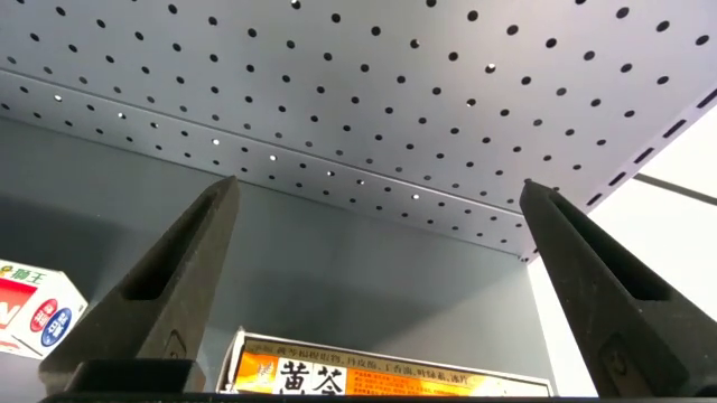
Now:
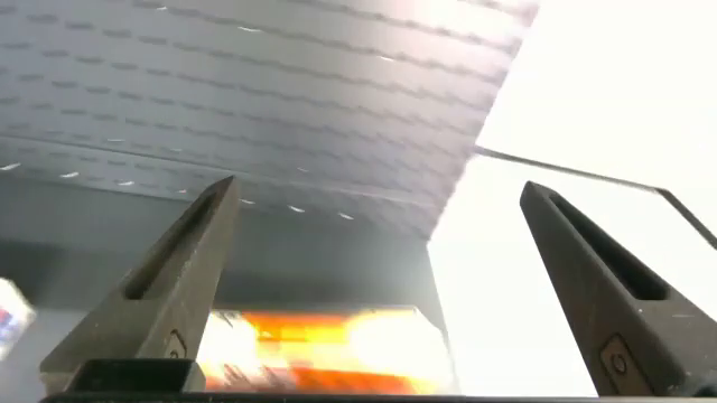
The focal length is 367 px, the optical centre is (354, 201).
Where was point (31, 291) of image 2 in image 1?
[92, 280]
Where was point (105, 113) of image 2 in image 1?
[188, 76]
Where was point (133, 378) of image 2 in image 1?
on the gripper
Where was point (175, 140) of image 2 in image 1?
[264, 118]
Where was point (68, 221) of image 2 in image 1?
[132, 195]
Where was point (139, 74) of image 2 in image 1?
[238, 33]
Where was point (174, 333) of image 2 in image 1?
on the gripper
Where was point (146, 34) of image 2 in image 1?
out of view
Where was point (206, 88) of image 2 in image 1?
[318, 61]
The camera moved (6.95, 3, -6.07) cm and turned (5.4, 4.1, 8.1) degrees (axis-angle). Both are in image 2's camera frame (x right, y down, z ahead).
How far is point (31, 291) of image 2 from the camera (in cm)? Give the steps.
In image 1: (92, 280)
Lens distortion: small
Corrected for the turn = (92, 280) rotated by (-5.4, -4.1, -8.1) degrees = (59, 364)
Parallax in y = 364 - 291 = 73 px
Pixels from centre = 364 - 201 = 163 px
Depth = (focal length · move down - pixels from centre · move ahead) / parallax = (367 · 3 - 163 · (-6.07)) / 73 = (1101 - (-989.41)) / 73 = 2090.41 / 73 = 28.6 cm
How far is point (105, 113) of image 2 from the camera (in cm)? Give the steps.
In image 1: (188, 76)
Lens distortion: small
Corrected for the turn = (188, 76) rotated by (-5.4, -4.1, -8.1) degrees = (146, 136)
Parallax in x = 146 - 105 = 41 px
Pixels from centre = 146 - 354 = -208 px
Depth = (focal length · move right - pixels from centre · move ahead) / parallax = (367 · 6.95 - (-208) · (-6.07)) / 41 = (2550.65 - 1262.56) / 41 = 1288.09 / 41 = 31.4 cm
